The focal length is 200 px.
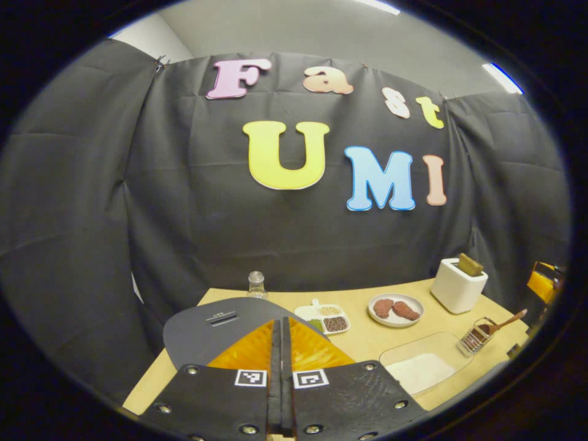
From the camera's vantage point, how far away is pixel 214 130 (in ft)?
2.276

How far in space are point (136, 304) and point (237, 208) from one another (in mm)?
661

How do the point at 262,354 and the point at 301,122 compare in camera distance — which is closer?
the point at 262,354

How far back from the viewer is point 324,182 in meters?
0.792

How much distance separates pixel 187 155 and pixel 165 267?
0.547 metres

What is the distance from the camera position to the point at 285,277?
0.814 metres

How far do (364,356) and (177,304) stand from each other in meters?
0.809

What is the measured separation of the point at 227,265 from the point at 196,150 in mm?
562

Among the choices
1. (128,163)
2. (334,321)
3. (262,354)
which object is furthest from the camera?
(128,163)

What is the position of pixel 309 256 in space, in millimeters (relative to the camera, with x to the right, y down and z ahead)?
(68, 177, 821)

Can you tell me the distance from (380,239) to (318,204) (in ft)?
1.196

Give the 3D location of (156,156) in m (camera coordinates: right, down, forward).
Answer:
(-0.577, -0.317, 0.638)

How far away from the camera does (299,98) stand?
29.17 inches

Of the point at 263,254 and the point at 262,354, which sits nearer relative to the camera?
the point at 262,354

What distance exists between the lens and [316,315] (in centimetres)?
55.8

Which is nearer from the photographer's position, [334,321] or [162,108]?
[334,321]

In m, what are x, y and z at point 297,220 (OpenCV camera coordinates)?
(0.014, -0.001, 0.790)

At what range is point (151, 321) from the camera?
63.2cm

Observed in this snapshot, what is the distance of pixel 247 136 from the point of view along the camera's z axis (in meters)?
0.728

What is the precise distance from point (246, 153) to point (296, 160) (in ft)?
0.678

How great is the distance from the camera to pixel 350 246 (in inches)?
33.35

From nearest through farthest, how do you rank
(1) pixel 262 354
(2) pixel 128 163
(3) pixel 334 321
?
(1) pixel 262 354, (3) pixel 334 321, (2) pixel 128 163

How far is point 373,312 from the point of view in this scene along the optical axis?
0.549 metres
